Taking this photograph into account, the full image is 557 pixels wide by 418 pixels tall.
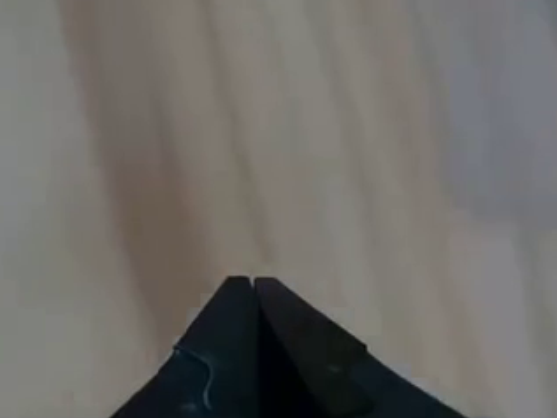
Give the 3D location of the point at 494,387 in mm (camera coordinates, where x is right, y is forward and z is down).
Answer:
(81, 232, 68)

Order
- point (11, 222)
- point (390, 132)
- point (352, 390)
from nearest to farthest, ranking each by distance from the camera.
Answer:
1. point (352, 390)
2. point (11, 222)
3. point (390, 132)

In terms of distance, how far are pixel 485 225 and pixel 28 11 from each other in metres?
0.184

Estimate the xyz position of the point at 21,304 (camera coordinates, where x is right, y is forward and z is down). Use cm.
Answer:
(-9.2, 19.5, 3.5)

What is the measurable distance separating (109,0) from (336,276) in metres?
0.129

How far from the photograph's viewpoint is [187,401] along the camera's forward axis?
2.39 inches

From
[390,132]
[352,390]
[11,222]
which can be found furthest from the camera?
[390,132]

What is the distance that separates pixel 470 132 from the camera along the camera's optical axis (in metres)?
0.224

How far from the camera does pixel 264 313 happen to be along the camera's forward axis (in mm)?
89

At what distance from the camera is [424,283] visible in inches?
8.82

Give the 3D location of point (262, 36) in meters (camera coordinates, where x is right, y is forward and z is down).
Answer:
(-0.006, 0.207, -0.062)

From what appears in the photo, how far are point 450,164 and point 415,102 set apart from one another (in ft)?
0.087

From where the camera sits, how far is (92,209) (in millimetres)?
198

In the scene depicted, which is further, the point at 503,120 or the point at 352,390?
the point at 503,120

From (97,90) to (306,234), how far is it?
0.092 metres

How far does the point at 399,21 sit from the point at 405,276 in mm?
94

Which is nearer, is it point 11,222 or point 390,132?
point 11,222

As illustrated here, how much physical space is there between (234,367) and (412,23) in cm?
18.0

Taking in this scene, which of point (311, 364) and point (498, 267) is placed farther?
point (498, 267)

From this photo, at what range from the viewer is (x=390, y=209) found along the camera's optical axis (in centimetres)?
22.0

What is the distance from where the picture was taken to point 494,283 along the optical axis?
0.753ft

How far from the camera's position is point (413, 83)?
0.219 m

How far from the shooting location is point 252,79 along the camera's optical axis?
207mm
